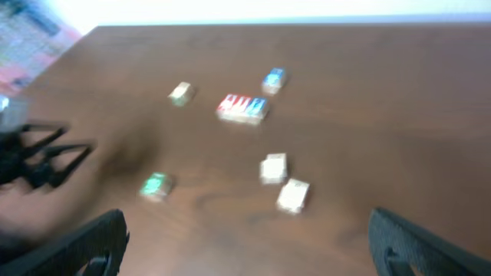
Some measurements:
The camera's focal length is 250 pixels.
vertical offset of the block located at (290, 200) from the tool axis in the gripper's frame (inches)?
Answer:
6.5 inches down
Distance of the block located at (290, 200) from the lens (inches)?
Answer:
about 14.3 inches
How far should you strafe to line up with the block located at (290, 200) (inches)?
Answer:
2.6 inches to the right
